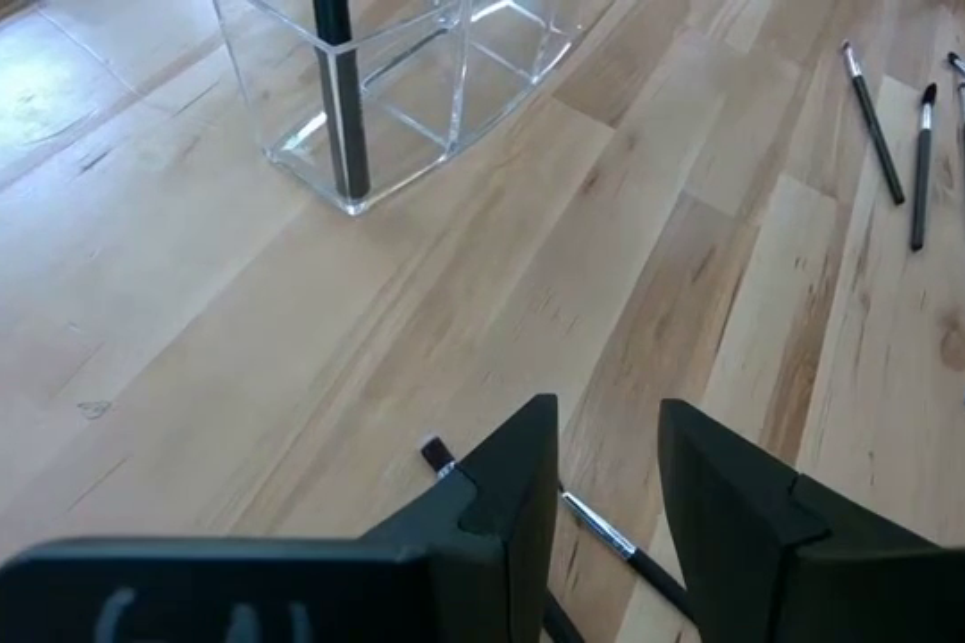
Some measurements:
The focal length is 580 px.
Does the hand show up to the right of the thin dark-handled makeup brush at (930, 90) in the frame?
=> no
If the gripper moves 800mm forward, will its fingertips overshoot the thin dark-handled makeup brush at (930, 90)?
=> yes
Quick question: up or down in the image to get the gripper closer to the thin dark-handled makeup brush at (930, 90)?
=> up
